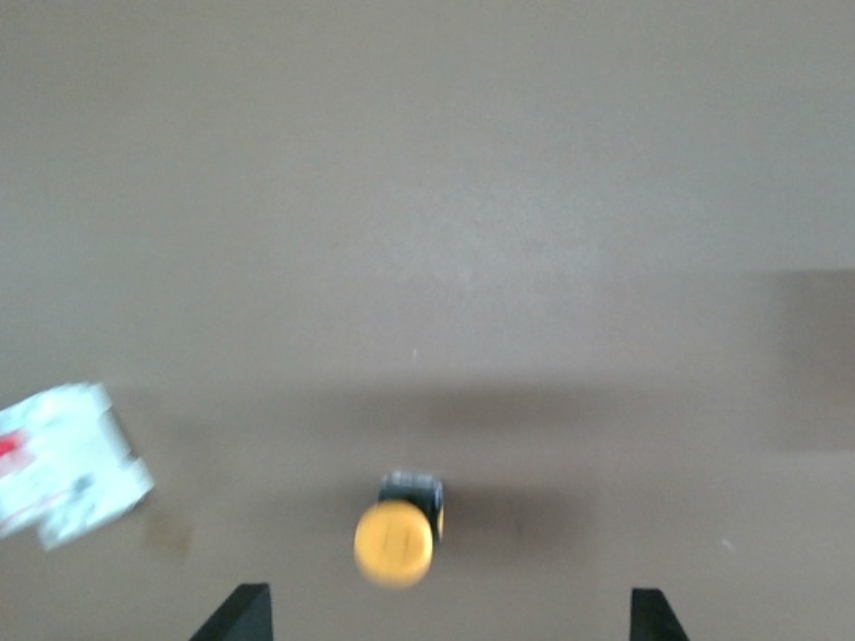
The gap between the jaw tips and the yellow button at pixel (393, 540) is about 14.6 cm.
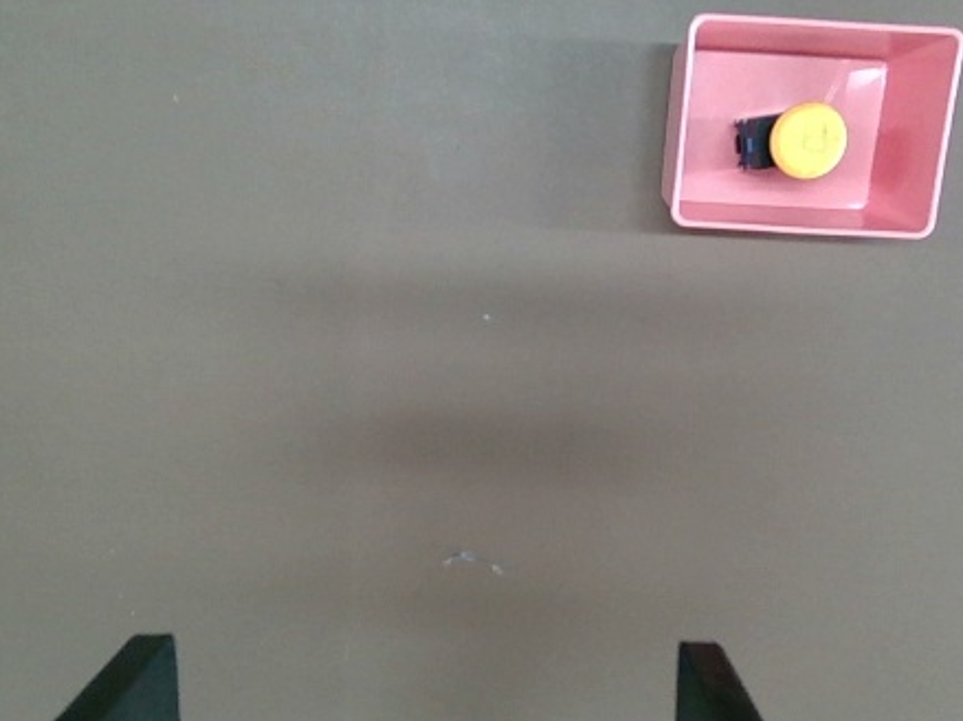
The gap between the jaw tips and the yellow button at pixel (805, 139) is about 36.6 cm.
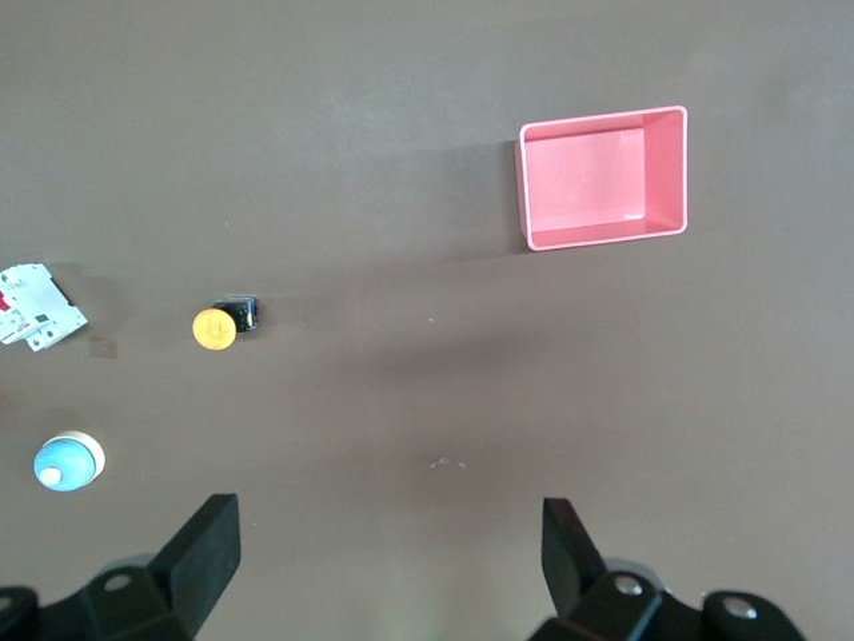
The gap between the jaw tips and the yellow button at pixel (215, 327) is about 36.0 cm.
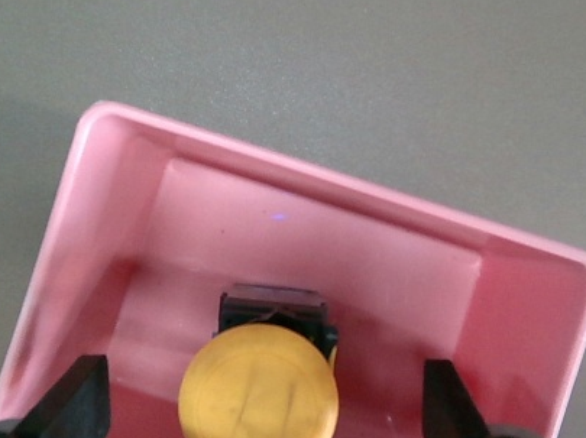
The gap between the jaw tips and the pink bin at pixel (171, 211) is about 7.8 cm.
